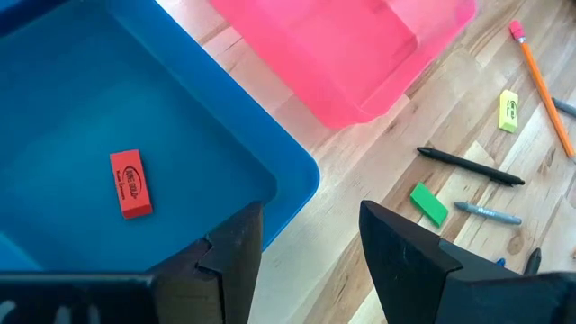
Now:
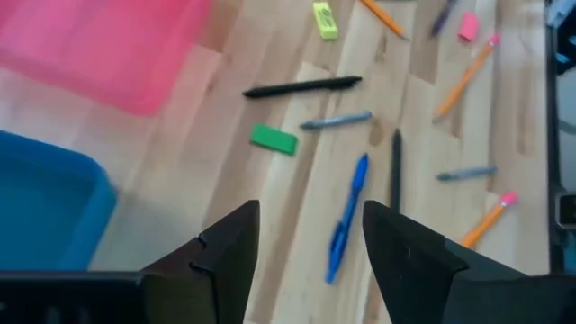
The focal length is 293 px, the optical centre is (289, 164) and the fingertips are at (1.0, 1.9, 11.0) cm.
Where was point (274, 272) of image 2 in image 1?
out of view
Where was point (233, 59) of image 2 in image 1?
[418, 109]
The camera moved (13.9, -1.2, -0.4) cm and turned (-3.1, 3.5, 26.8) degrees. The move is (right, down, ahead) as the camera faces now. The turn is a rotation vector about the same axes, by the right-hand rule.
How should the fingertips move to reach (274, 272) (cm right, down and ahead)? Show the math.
Same point in image 1: out of view, so can't triangulate
Depth by eye ≈ 27.7 cm
Right of the camera = (x - centre x) * depth / focal length = (274 - 289) * 27.7 / 293 = -1.4 cm
Down from the camera = (y - centre y) * depth / focal length = (272 - 164) * 27.7 / 293 = 10.2 cm
From the fingertips = (right, down, depth) - fingertips = (-1.4, 10.2, 27.7) - (1.0, 1.9, 11.0) = (-2.4, 8.3, 16.7) cm
Is that point where the fingertips would close? no
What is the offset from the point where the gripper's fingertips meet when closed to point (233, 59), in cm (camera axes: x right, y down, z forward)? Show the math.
Same point in image 1: (418, 109)
Lens distortion: small
With the camera's turn undone = (418, 109) rotated by (3.1, -3.5, -26.8) degrees = (358, 46)
Shift in x = 358 - 233 = 125 px
Pixels from centre = 358 - 289 = 69 px
Depth = (focal length * move right - pixels from centre * move ahead) / shift = (293 * 13.9 - 69 * (-0.4)) / 125 = (4072.7 - (-27.6)) / 125 = 4100.3 / 125 = 32.8 cm
Right of the camera = (x - centre x) * depth / focal length = (233 - 289) * 32.8 / 293 = -6.3 cm
Down from the camera = (y - centre y) * depth / focal length = (59 - 164) * 32.8 / 293 = -11.8 cm
From the fingertips = (right, down, depth) - fingertips = (-6.3, -11.8, 32.8) - (1.0, 1.9, 11.0) = (-7.3, -13.7, 21.8) cm
Is that point where the fingertips would close? no
